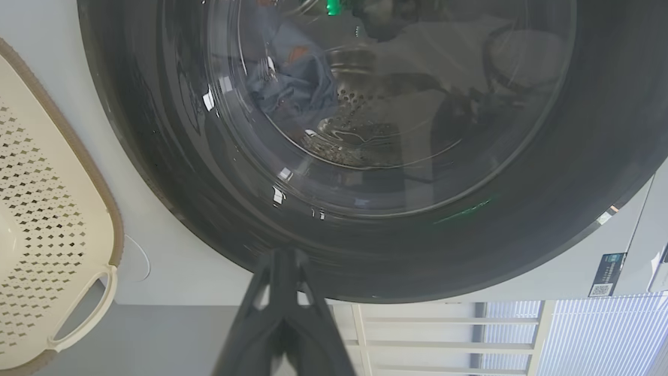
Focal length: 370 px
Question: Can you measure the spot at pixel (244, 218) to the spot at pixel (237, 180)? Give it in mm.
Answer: 38mm.

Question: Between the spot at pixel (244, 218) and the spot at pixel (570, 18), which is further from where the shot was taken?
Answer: The spot at pixel (244, 218).

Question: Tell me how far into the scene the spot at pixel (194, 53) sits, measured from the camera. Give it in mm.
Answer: 295mm.

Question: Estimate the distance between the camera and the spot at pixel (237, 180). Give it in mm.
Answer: 344mm.

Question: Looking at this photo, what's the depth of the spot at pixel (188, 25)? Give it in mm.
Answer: 281mm.

